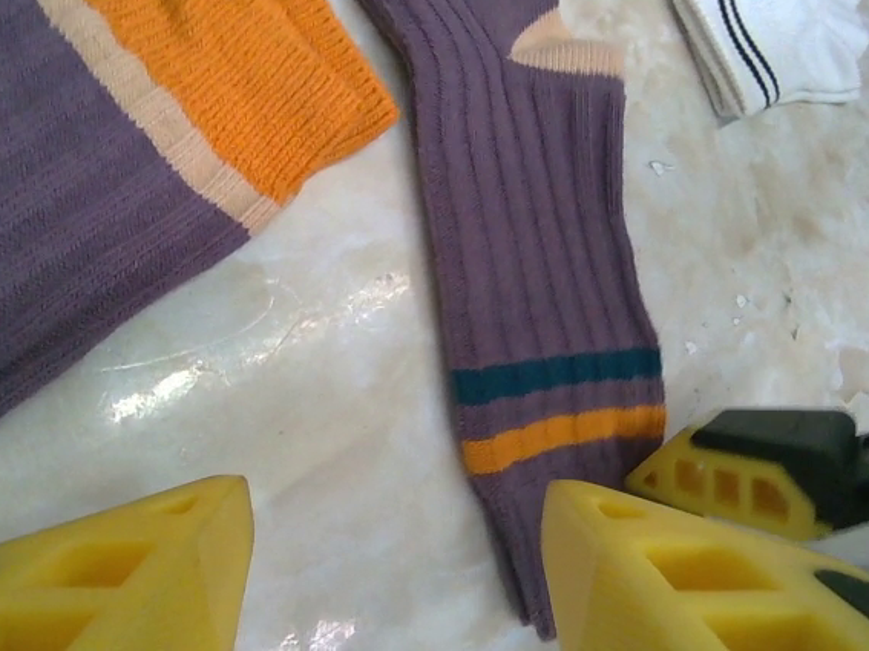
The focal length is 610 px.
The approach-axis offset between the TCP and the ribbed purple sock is 0.10 meters.
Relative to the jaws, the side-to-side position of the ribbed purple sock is 0.05 meters to the right.
